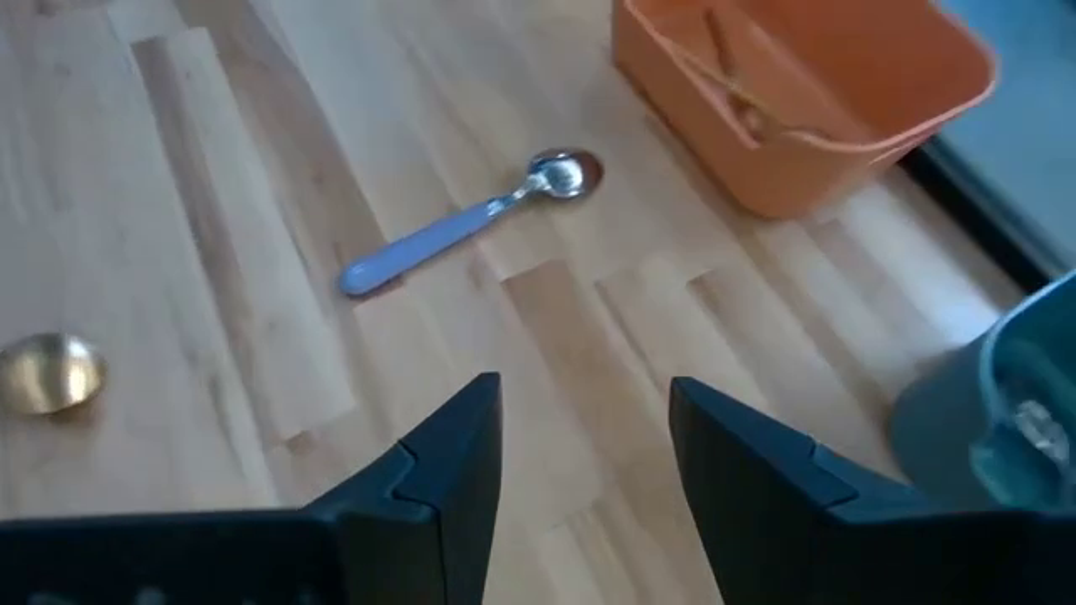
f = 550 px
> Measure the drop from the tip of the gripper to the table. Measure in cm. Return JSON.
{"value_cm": 14.9}
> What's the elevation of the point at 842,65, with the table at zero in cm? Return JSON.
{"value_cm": 2.9}
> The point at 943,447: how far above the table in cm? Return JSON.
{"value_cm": 3.9}
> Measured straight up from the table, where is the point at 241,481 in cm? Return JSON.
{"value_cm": 0.0}
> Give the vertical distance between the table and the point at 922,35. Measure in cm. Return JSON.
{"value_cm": 6.9}
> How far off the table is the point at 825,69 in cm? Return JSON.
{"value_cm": 1.9}
